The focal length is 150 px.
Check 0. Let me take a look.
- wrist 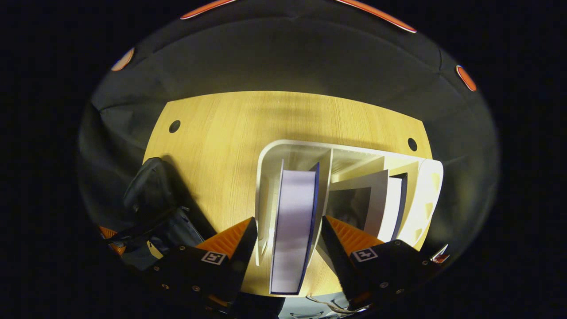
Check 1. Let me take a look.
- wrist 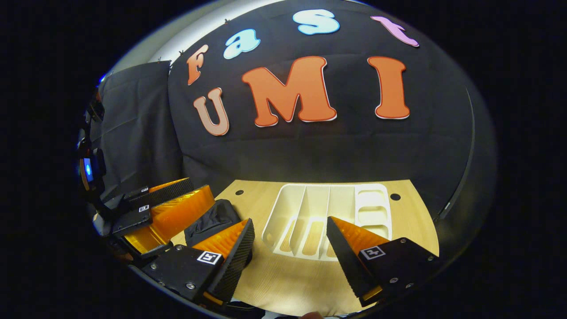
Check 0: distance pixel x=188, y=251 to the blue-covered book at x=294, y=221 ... 8.9 centimetres
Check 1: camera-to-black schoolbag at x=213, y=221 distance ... 46.6 centimetres
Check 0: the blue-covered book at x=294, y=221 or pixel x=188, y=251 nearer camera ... pixel x=188, y=251
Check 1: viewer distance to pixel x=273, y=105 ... 54.7 centimetres
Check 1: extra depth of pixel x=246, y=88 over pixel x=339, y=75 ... 14.7 centimetres
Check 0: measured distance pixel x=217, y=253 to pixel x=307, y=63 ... 35.9 centimetres
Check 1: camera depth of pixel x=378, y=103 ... 39.0 centimetres
